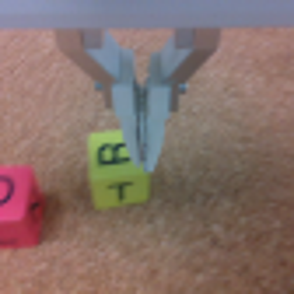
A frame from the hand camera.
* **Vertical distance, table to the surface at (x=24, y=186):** 4 centimeters
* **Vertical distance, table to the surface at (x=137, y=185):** 2 centimeters
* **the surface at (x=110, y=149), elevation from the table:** 4 centimeters
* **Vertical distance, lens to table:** 22 centimeters
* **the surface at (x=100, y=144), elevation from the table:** 4 centimeters
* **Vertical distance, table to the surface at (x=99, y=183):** 3 centimeters
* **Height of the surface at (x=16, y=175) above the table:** 4 centimeters
